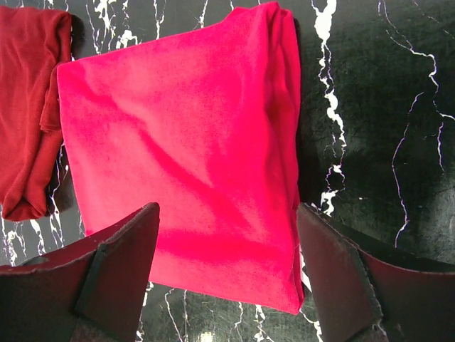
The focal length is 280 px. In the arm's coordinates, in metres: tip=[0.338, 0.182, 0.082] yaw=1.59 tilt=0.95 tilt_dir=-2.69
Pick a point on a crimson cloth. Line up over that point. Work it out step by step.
Crimson cloth: pixel (180, 121)
Where the gripper would land: (256, 201)
Offset right in the picture ≈ -0.066 m
Offset up in the picture ≈ 0.058 m
Picture right, in the arm's axes = (cos(yaw), sin(yaw)) = (cos(1.59), sin(1.59)) = (-0.019, 1.000)
Picture up, in the arm's axes = (-sin(yaw), cos(yaw)) = (-1.000, -0.019)
Move = offset right · picture right + offset up · picture up = -0.066 · (-0.019, 1.000) + 0.058 · (-1.000, -0.019) = (-0.057, -0.067) m
New position = tip + move = (0.338, 0.182) + (-0.057, -0.067) = (0.281, 0.115) m
Distance to move = √((-0.057)² + (-0.067)²) = 0.088 m
Lined up before moving (within 0.02 m)? 0.088 ≥ 0.02, so no
